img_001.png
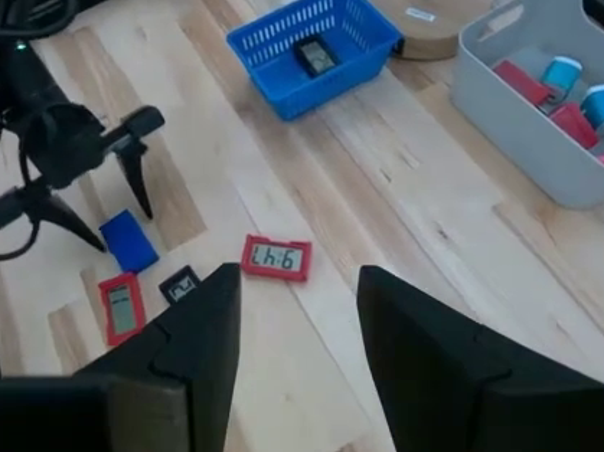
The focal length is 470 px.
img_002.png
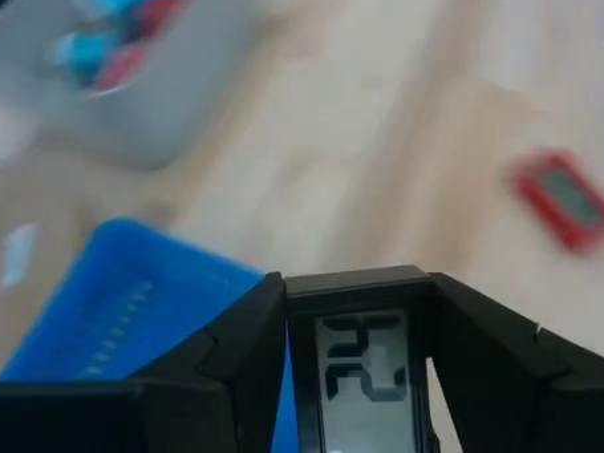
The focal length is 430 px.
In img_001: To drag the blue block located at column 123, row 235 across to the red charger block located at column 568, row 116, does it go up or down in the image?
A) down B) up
B) up

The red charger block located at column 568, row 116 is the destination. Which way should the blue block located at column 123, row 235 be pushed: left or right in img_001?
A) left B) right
B) right

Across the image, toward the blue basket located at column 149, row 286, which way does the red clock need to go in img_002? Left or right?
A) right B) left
B) left

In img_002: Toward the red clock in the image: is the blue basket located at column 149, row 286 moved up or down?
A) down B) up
B) up

